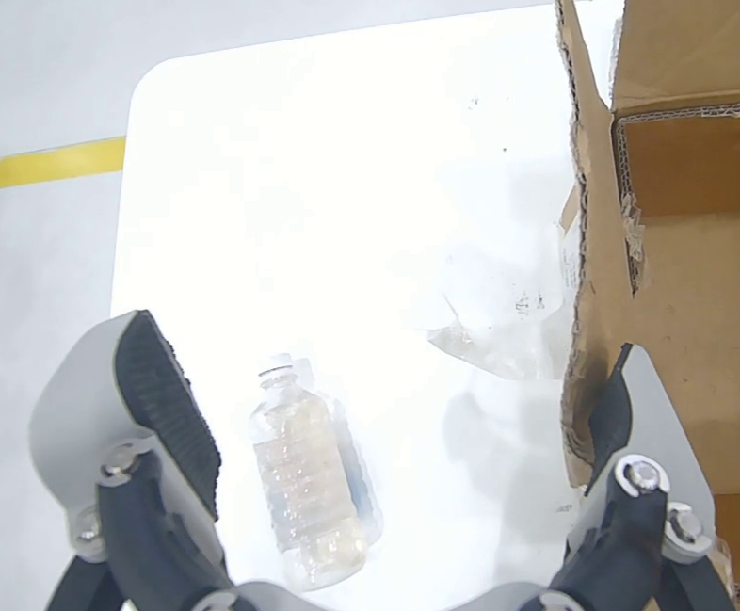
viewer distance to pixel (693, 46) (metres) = 0.198
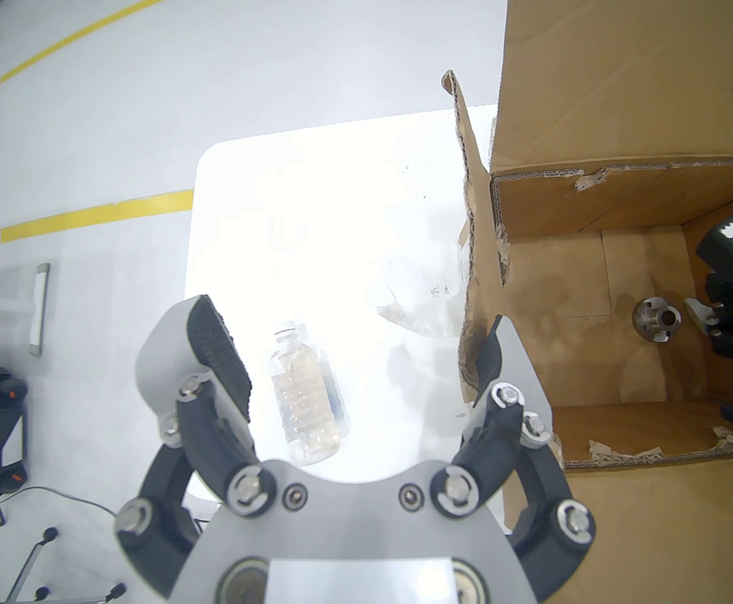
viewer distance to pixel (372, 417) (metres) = 0.373
